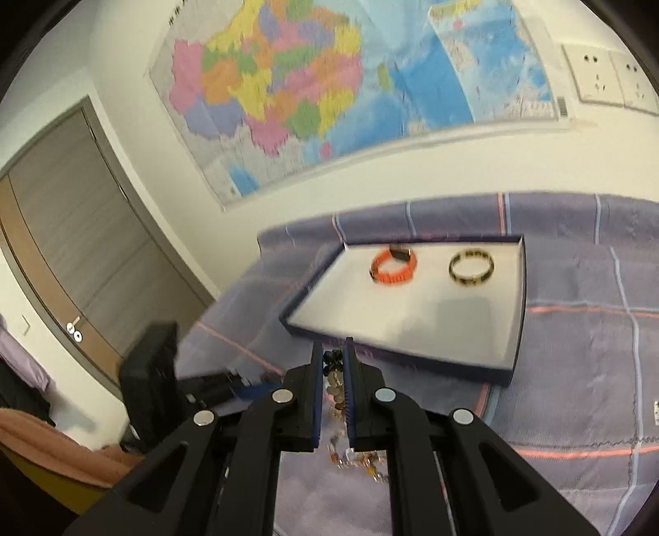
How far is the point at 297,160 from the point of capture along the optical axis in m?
0.49

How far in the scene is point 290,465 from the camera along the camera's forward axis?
0.20 m

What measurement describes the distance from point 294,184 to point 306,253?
16.7cm

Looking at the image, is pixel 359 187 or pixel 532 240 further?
pixel 359 187

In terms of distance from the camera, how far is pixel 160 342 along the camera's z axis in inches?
6.21

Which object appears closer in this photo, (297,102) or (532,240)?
(532,240)

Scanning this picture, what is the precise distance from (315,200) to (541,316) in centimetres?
48.9

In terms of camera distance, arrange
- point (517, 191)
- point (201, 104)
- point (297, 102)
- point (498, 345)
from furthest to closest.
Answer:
1. point (201, 104)
2. point (297, 102)
3. point (517, 191)
4. point (498, 345)

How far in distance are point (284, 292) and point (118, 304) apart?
1.27 m

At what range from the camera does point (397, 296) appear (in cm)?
31.9

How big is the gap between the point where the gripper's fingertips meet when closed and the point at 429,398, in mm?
131

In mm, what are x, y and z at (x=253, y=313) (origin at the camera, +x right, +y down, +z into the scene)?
(-143, 53, 453)

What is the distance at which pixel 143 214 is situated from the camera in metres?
1.12

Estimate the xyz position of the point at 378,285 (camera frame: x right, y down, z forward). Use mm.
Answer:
(67, 0, 352)

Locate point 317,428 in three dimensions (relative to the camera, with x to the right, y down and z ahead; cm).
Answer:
(-0.4, 4.3, 6.7)

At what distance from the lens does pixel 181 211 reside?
1.02 m

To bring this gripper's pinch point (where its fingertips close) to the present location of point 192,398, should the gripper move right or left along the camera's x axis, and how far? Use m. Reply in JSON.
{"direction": "left", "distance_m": 0.138}

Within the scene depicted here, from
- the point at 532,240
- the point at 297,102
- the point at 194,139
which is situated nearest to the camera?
the point at 532,240

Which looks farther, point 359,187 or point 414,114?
point 359,187

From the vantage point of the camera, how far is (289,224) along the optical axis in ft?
2.07

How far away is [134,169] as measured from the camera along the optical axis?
40.28 inches

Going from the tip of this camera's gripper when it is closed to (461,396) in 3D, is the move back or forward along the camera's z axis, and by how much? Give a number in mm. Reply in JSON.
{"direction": "forward", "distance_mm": 57}

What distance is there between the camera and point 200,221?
969 millimetres

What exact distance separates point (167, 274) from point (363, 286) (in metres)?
1.36

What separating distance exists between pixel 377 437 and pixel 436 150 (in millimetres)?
396

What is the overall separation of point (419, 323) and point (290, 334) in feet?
0.60

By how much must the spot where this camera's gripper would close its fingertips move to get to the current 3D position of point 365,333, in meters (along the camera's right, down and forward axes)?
(0.041, 0.021, 0.169)
